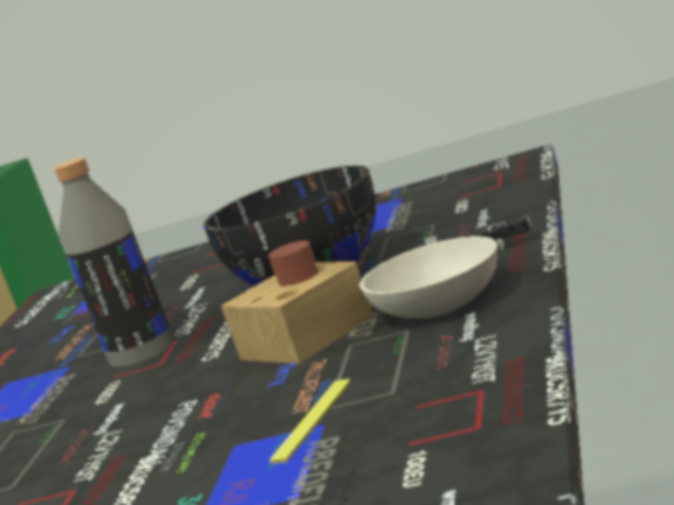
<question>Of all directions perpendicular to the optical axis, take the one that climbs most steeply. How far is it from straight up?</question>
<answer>14°</answer>
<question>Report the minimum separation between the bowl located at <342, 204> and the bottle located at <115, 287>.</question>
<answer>6.4 cm</answer>
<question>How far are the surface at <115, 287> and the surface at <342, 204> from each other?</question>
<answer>22.2 cm</answer>
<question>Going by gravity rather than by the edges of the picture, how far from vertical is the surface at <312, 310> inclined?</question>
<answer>0°</answer>
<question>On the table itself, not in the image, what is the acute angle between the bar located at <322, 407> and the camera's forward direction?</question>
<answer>27°</answer>
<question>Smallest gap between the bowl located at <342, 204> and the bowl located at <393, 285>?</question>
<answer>8.3 cm</answer>
